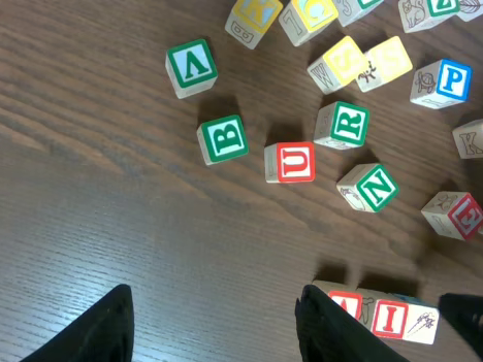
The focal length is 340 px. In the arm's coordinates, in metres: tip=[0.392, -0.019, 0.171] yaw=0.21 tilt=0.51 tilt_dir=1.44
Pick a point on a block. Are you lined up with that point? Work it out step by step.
Block: pixel (441, 86)
Going straight down, the gripper lands at: (172, 231)
Gap right in the image ≈ 0.217 m
Gap up in the image ≈ 0.120 m
Image right, in the arm's axes = (cos(yaw), sin(yaw)) = (cos(0.21), sin(0.21)) = (0.978, 0.208)
Image up, in the arm's axes = (-sin(yaw), cos(yaw)) = (-0.208, 0.978)
Move = gap right × image right + gap up × image up = 0.217 × (0.978, 0.208) + 0.120 × (-0.208, 0.978) = (0.187, 0.162) m
Goal = tip + move = (0.392, -0.019) + (0.187, 0.162) = (0.579, 0.143) m
Length of the move = √(0.187² + 0.162²) = 0.247 m
Lined up (within 0.02 m)? 0.247 ≥ 0.02, so no
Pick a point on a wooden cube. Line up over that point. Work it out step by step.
Wooden cube: pixel (452, 211)
Going straight down, the gripper lands at: (172, 231)
Gap right in the image ≈ 0.229 m
Gap up in the image ≈ 0.017 m
Image right, in the arm's axes = (cos(yaw), sin(yaw)) = (cos(0.21), sin(0.21)) = (0.978, 0.208)
Image up, in the arm's axes = (-sin(yaw), cos(yaw)) = (-0.208, 0.978)
Move = gap right × image right + gap up × image up = 0.229 × (0.978, 0.208) + 0.017 × (-0.208, 0.978) = (0.220, 0.064) m
Goal = tip + move = (0.392, -0.019) + (0.220, 0.064) = (0.612, 0.045) m
Length of the move = √(0.220² + 0.064²) = 0.229 m
Lined up to begin with (within 0.02 m)? 0.229 ≥ 0.02, so no
